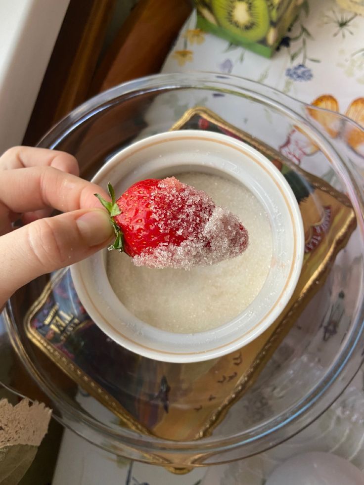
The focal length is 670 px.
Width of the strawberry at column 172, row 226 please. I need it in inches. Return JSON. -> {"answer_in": 1.1}
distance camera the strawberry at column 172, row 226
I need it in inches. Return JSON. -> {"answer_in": 8.7}
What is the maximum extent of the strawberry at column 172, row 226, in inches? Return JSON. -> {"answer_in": 2.1}
